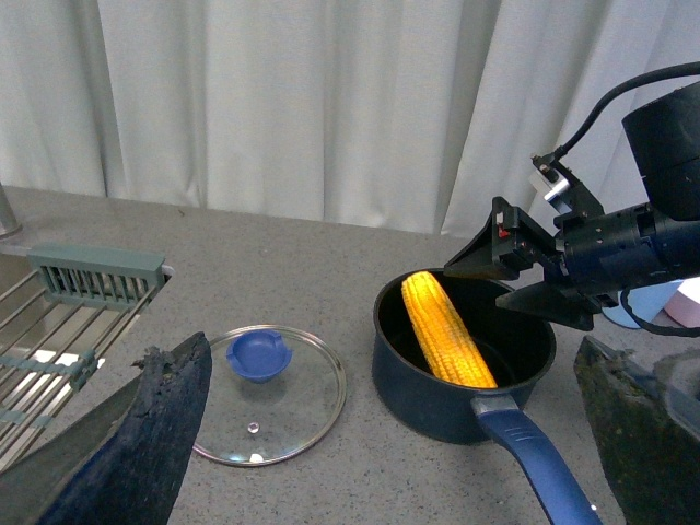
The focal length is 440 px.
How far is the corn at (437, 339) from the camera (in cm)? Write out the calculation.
True size ≈ 4.6 cm
Edges: (422, 348), (464, 325)
Size in pixels = √((464 - 422)² + (348 - 325)²) = 48 px
Distance = focal length · true size / size in pixels = 440 · 4.6 / 48 = 42.2 cm
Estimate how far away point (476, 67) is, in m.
0.584
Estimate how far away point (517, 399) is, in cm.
36.3
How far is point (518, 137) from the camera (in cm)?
62.5
